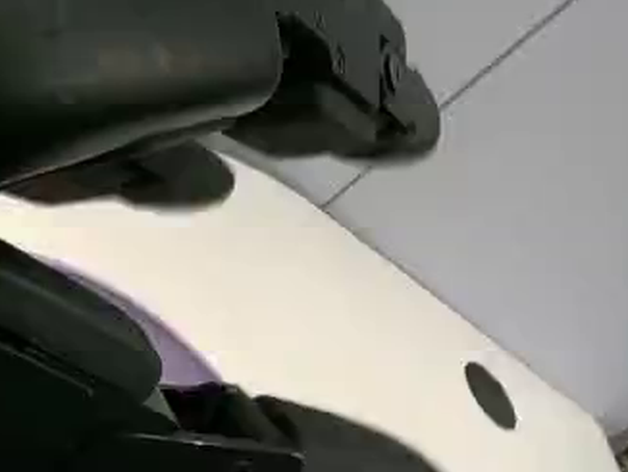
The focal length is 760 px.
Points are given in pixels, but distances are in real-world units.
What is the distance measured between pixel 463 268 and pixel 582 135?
0.415 ft

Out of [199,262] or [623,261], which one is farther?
[623,261]

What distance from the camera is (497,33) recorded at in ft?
1.442

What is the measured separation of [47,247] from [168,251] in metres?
0.072

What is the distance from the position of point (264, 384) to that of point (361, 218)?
0.192 metres

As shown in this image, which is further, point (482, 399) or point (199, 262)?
point (482, 399)

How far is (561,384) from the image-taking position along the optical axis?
608mm

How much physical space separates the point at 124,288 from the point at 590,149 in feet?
0.982

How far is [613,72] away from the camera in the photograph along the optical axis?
0.445 metres

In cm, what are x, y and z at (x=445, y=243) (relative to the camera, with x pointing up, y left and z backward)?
(-0.6, -9.1, -53.4)

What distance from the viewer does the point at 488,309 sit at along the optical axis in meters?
0.566

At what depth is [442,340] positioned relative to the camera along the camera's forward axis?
538 mm

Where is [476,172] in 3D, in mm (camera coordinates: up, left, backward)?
(40, -104, -494)

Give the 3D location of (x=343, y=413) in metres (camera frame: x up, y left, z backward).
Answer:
(-0.094, -0.016, -0.397)

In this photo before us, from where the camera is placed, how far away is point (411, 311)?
1.745 ft

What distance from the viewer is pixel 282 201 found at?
0.505 meters

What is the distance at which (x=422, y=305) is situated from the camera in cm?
55.2

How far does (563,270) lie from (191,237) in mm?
275

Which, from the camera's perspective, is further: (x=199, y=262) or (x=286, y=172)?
(x=286, y=172)

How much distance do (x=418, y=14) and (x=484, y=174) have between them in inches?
4.51

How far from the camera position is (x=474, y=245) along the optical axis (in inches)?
20.96
